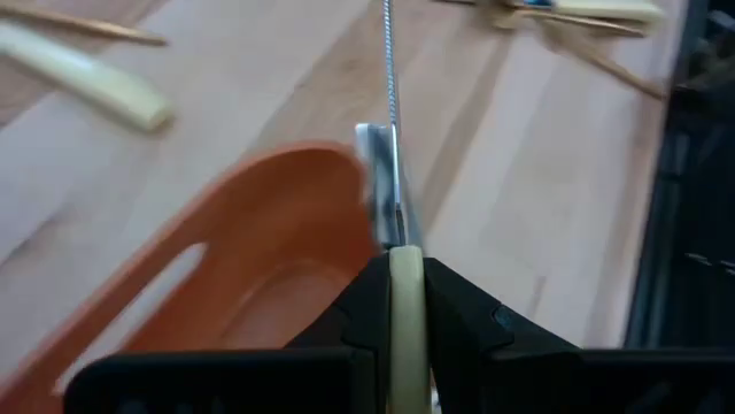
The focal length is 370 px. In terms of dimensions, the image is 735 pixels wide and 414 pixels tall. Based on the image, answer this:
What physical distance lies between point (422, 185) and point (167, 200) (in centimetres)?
13.0

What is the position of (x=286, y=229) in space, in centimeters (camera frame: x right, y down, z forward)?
(-3.7, 0.8, 16.5)

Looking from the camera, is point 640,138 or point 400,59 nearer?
point 400,59

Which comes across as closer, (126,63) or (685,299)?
(126,63)

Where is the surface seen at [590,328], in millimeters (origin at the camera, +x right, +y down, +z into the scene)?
(123, 66, 206)

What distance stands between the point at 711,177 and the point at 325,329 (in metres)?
0.338

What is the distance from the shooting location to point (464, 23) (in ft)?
0.885

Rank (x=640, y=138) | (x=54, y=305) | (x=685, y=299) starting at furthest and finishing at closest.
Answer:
(x=640, y=138) > (x=685, y=299) > (x=54, y=305)

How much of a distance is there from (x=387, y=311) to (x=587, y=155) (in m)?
0.235

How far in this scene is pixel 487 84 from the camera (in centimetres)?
25.4

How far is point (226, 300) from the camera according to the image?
0.531 ft

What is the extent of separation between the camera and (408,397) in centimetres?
7.7

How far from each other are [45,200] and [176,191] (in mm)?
51

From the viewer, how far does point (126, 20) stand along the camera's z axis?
0.200 metres

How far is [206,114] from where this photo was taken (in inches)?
7.58

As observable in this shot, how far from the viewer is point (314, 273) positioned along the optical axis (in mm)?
176

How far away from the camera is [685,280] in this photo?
0.779ft

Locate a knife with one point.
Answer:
(391, 173)
